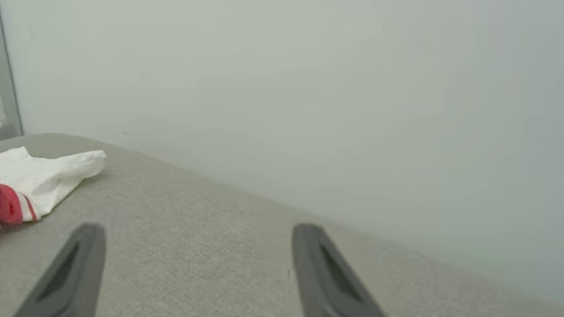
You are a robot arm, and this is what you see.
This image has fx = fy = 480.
What is the Euclidean distance between the surface at 51,239 and the surface at 93,51?
a: 49.5 cm
b: 34.6 cm
c: 70.8 cm
a
If I'm looking through this camera, how far away is the surface at 51,239?
a: 34.3 cm
b: 124.9 cm
c: 65.4 cm
a
Check whether the distance from the camera to the surface at 342,40 is below 20 cm.
a: Yes
b: No
b
What is the Euclidean distance between the surface at 453,252 and the surface at 342,40?
a: 41.7 cm
b: 16.5 cm
c: 26.2 cm
c
